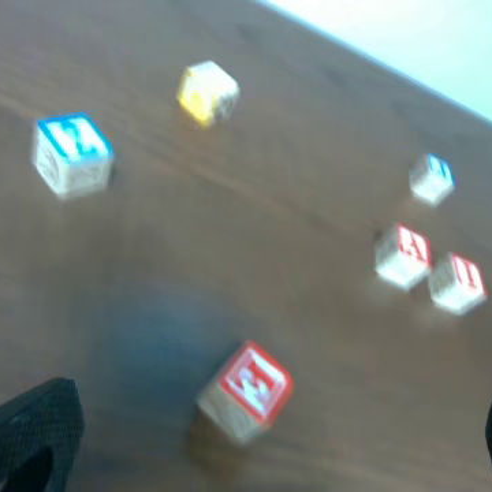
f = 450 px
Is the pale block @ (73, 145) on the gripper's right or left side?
Left.
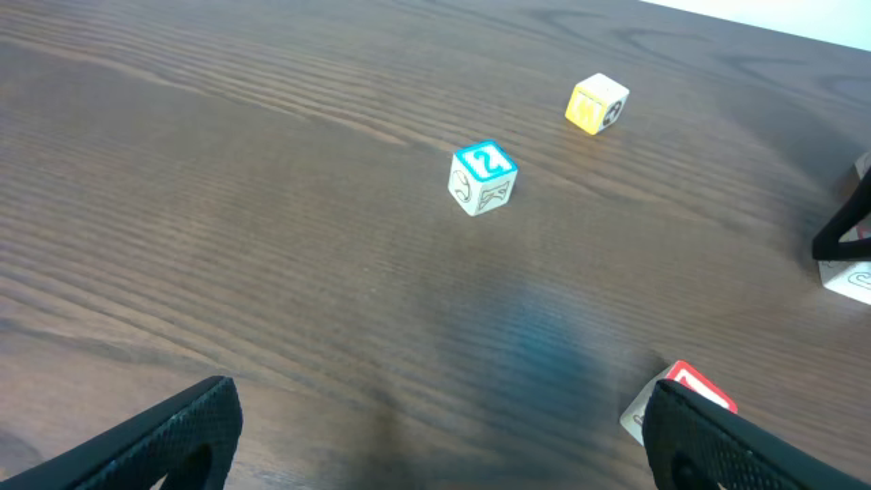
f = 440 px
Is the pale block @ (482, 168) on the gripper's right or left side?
Right.
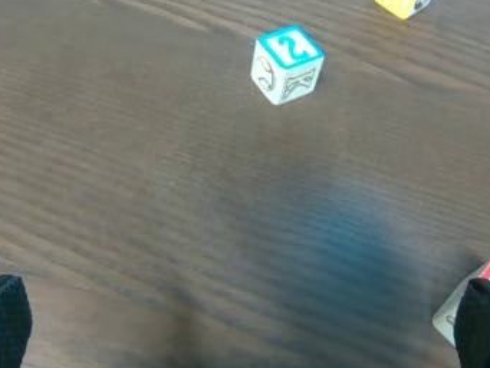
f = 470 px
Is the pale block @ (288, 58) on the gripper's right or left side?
Right.
